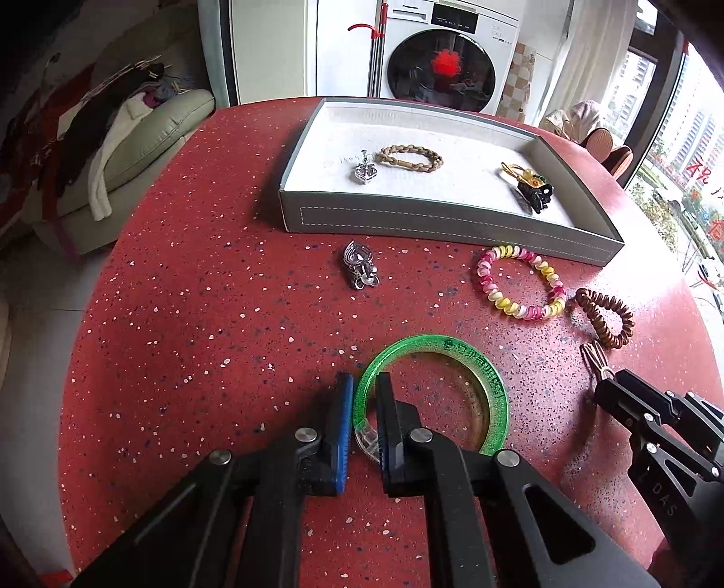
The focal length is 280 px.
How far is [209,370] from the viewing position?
0.429 ft

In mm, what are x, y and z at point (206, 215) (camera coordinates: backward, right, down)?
(-194, -131, -78)

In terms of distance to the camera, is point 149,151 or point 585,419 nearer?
point 585,419

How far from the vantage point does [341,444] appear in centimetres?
7.6

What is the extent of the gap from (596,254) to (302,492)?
0.886ft

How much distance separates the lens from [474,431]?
0.122 m

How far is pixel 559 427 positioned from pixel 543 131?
0.560 m

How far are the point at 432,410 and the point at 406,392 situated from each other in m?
0.016

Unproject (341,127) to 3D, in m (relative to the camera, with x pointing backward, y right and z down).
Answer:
(-0.277, -0.027, -0.213)

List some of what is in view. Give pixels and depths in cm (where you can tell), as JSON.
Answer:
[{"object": "grey tray", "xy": [453, 222], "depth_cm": 16.9}, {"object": "braided bracelet", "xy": [410, 158]}, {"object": "red table", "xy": [204, 317], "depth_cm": 14.7}, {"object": "green bangle", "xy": [471, 358]}, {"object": "silver pendant", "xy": [360, 265], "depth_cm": 16.3}, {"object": "silver charm", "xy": [364, 170], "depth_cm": 21.4}]

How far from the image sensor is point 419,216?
167 millimetres

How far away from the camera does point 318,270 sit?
168mm

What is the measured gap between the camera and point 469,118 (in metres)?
0.272

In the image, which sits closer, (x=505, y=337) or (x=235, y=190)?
(x=505, y=337)

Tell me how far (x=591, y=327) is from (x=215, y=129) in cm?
49.2

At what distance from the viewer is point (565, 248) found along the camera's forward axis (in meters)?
0.180

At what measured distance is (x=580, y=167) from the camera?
332 mm

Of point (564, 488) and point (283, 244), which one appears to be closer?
point (564, 488)
